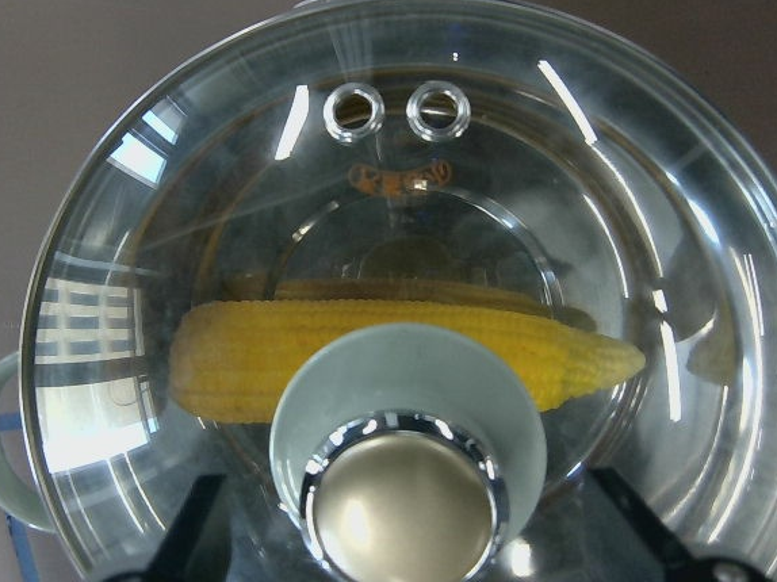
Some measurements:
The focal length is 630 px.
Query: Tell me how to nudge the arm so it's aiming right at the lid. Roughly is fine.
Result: 15mm left; 72mm up
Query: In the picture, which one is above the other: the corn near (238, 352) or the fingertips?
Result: The corn near (238, 352)
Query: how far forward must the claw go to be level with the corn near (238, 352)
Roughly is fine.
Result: Approximately 73mm
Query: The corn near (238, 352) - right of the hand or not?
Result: No
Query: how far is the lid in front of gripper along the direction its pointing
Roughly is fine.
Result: Approximately 113mm
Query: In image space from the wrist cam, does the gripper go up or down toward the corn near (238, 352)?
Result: Up
